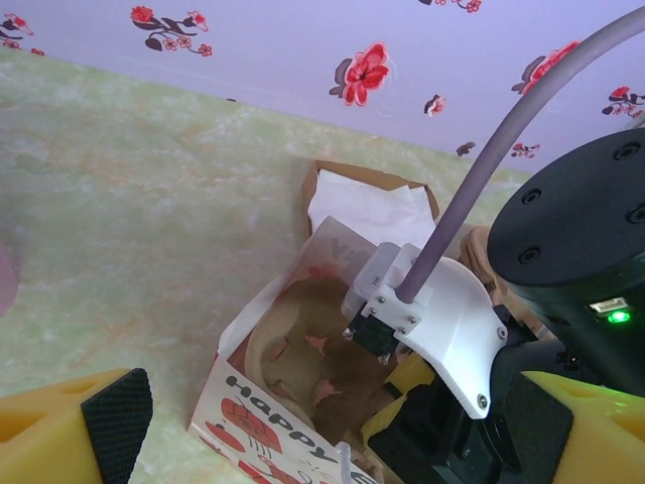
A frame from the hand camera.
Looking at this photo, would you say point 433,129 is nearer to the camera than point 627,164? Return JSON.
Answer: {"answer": false}
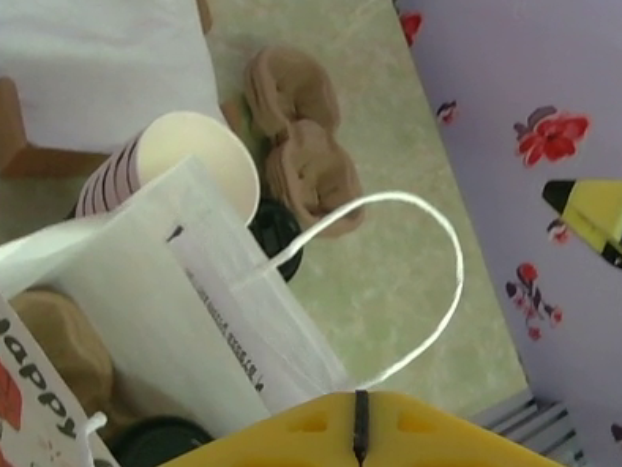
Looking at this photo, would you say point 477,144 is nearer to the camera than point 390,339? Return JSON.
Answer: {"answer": false}
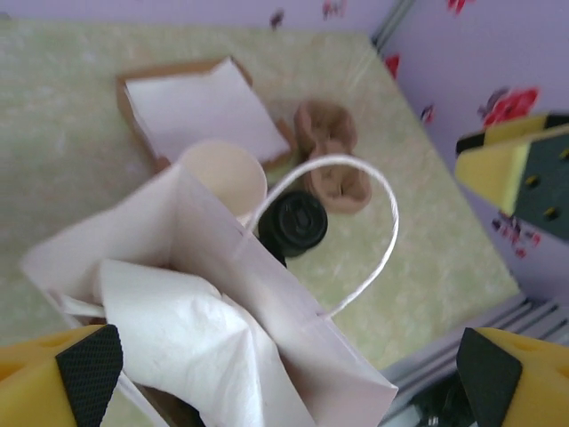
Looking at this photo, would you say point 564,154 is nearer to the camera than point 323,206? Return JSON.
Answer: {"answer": true}
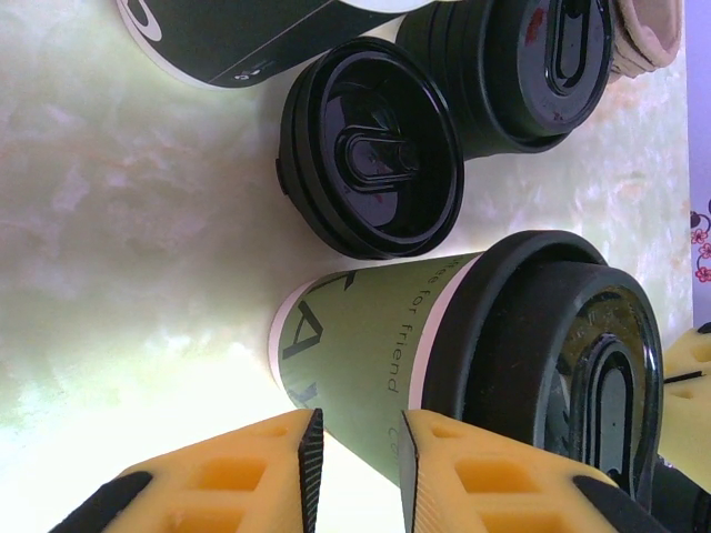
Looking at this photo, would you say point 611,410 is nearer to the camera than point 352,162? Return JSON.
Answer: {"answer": true}
